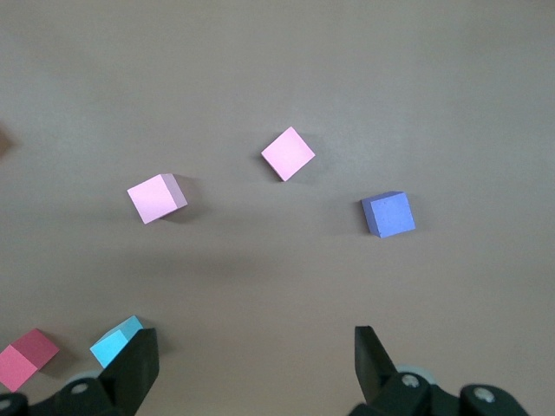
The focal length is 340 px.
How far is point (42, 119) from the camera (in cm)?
56.2
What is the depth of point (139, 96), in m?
0.559
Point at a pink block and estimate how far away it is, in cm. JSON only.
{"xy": [288, 153], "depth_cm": 51.7}
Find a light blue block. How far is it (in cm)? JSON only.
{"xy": [107, 348], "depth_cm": 54.3}
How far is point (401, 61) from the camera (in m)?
0.555
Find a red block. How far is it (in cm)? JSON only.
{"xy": [26, 355], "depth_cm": 54.8}
